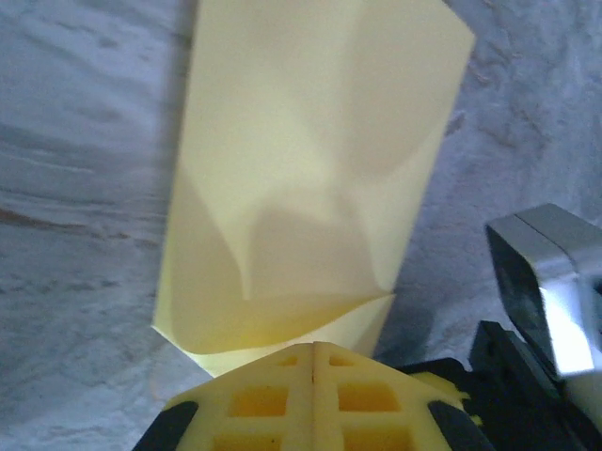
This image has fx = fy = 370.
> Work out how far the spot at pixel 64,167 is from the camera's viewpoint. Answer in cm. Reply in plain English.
The spot at pixel 64,167 sits 6.6 cm from the camera.
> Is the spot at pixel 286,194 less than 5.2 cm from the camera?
No.
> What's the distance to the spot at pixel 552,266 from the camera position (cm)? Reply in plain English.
Relative to the camera, the spot at pixel 552,266 sits at a depth of 9.7 cm.
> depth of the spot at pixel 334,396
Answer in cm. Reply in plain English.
The distance between the lens and the spot at pixel 334,396 is 6.6 cm.
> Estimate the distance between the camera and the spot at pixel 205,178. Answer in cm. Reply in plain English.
The range from the camera to the spot at pixel 205,178 is 8.4 cm.
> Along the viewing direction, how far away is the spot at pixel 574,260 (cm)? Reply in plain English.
The spot at pixel 574,260 lies at roughly 9.5 cm from the camera.
